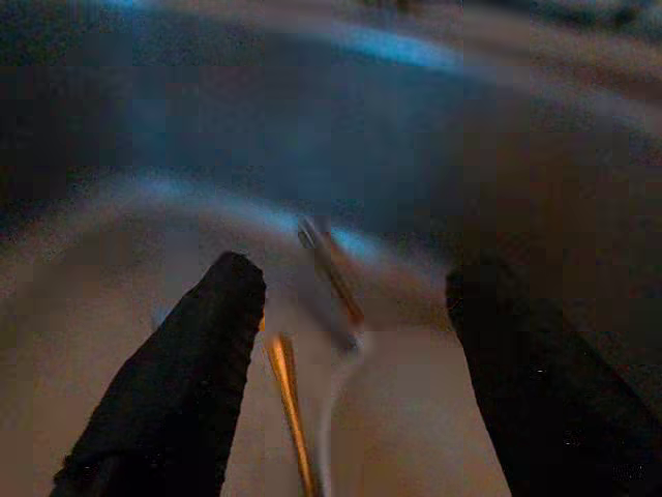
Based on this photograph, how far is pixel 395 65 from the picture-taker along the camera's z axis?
0.867 ft

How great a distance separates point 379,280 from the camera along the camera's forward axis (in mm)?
352

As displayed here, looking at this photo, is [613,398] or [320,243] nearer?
[613,398]

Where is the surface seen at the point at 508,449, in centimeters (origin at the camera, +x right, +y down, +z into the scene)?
(3.1, 3.7, 7.1)

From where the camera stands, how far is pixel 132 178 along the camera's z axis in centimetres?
35.6

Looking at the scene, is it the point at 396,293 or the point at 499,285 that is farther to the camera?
the point at 396,293

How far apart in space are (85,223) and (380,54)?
27.5cm

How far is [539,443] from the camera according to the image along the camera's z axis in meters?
0.064

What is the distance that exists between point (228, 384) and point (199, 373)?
1.1 centimetres

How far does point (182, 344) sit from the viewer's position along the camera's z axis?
0.067 metres

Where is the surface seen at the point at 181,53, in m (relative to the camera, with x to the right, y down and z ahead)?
(-0.108, -0.133, 0.294)

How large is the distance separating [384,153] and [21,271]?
0.291 metres

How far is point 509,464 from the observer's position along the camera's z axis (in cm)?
7.1

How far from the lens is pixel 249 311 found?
0.089 metres

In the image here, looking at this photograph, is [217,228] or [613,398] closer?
[613,398]

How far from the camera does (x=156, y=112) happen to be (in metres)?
0.321

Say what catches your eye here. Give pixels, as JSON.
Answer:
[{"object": "chopstick", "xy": [291, 409]}]
